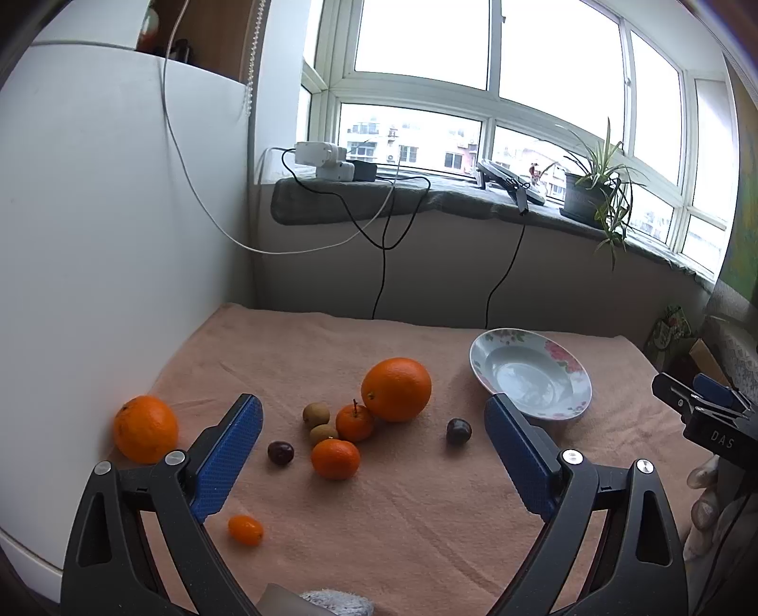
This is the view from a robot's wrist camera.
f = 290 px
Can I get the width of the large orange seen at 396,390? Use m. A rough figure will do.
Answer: 0.07 m.
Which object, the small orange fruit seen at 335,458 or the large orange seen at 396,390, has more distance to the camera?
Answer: The large orange.
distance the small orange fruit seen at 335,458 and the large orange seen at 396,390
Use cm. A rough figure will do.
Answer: 8 cm.
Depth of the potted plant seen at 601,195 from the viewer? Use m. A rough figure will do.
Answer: 0.45 m.
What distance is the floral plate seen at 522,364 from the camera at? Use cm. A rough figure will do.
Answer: 37 cm.
